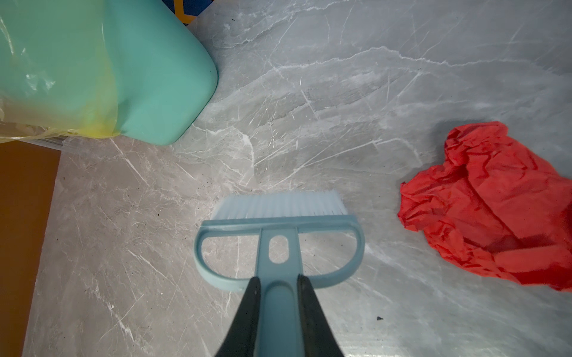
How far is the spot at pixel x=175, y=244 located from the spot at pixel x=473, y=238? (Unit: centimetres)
35.0 cm

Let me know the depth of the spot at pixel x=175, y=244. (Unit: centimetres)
31.3 cm

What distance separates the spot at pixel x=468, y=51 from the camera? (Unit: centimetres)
18.5 cm

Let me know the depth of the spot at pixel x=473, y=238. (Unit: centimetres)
14.4 cm

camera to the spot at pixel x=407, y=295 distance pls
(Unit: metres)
0.168 m

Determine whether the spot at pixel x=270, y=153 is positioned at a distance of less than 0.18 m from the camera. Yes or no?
no

